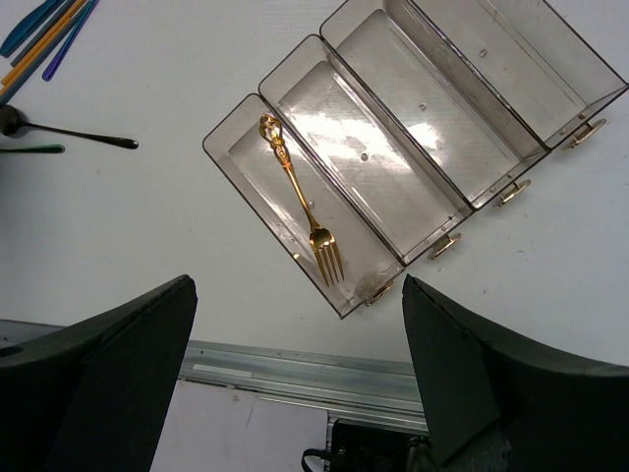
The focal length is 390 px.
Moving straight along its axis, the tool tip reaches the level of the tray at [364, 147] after 10 inches.
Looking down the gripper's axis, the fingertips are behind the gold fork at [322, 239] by 7 inches.
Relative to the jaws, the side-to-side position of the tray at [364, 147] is 2 inches to the right.
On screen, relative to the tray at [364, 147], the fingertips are lower.
